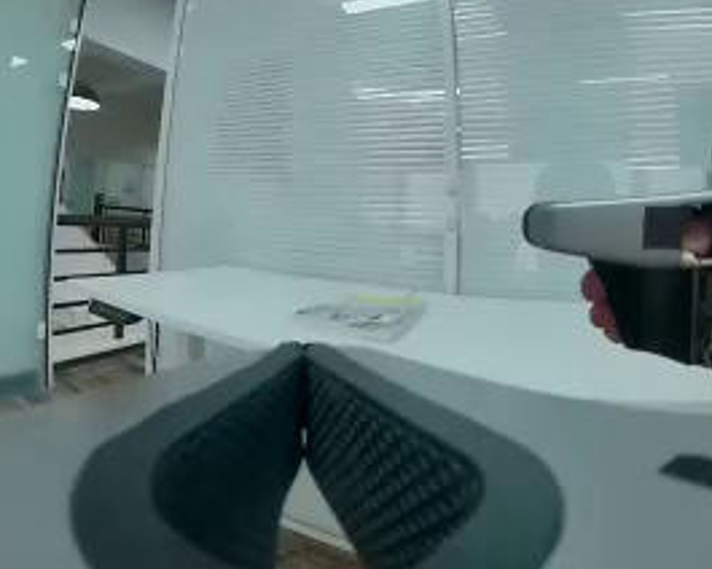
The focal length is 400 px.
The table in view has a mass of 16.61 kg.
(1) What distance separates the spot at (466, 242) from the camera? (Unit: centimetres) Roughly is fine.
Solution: 108 centimeters.
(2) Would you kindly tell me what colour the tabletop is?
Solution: The tabletop is white.
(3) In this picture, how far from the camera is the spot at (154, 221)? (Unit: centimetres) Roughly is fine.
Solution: 146 centimeters.
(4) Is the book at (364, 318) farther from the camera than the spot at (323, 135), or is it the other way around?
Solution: The spot at (323, 135).
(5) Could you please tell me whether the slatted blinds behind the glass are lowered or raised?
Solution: Lowered
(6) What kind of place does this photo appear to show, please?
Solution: An office with glass partitions
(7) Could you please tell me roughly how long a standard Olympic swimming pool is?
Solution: 50 metres
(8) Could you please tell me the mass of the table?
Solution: 16.61 kg
